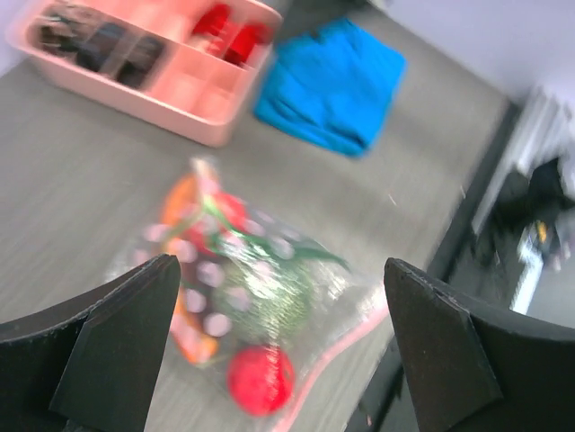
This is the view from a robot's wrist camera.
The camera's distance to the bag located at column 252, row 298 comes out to 14.8 inches.
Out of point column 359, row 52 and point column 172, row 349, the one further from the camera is point column 359, row 52.
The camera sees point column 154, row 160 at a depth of 20.7 inches.
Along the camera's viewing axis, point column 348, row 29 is 24.7 inches out.
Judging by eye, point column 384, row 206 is 22.3 inches from the camera.
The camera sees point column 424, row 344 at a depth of 4.2 inches.
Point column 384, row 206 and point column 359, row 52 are 11.0 inches apart.
